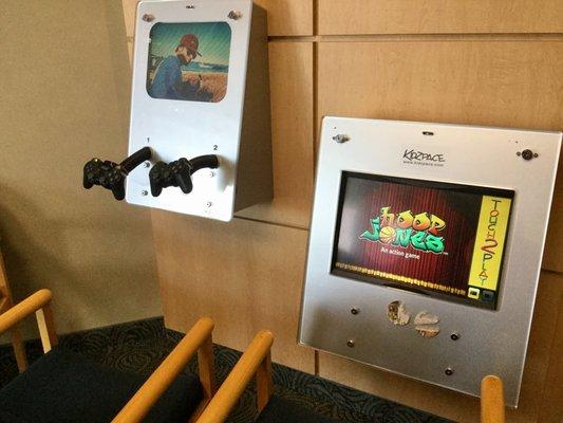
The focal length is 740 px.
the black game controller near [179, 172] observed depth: 6.5 feet
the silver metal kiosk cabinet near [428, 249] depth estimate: 6.5 feet
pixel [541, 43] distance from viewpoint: 5.9 feet
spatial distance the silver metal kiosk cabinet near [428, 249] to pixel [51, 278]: 4.9 feet
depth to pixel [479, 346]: 6.4 feet
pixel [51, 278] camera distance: 9.1 feet
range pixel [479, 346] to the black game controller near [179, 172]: 3.0 feet
